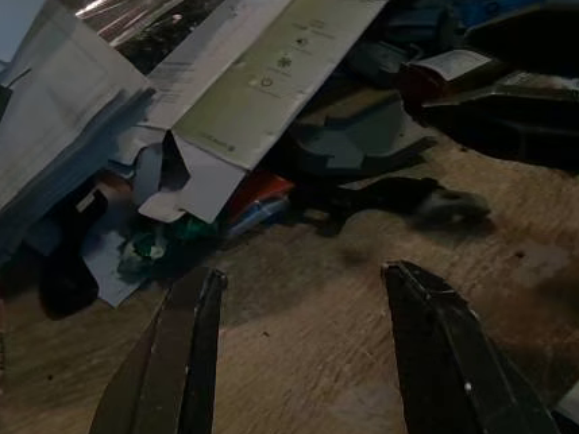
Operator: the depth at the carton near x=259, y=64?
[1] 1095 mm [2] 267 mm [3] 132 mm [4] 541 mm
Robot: 2
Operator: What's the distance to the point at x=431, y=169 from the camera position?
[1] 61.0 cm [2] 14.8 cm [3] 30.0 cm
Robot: 3
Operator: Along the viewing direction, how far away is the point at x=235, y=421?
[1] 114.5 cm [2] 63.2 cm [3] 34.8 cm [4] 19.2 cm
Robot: 4
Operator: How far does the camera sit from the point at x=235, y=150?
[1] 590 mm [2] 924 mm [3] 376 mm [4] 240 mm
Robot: 4
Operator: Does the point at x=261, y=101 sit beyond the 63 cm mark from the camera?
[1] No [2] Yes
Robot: 1
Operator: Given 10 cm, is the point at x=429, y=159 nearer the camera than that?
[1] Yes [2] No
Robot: 2
